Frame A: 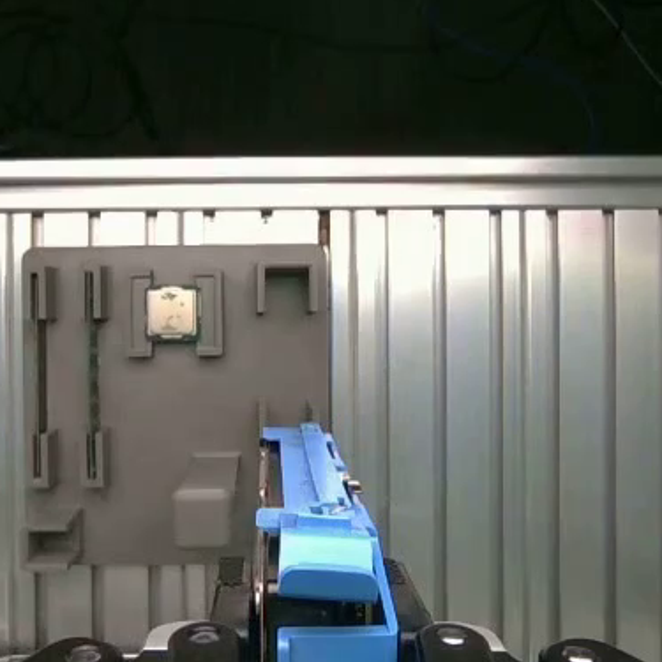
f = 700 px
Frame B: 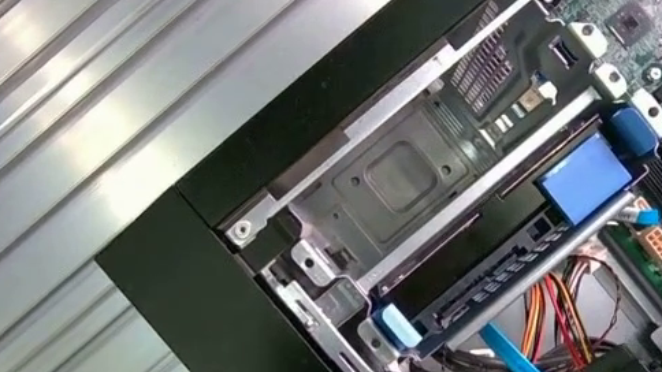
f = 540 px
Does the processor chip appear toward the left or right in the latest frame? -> Right
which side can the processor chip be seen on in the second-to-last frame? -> Left
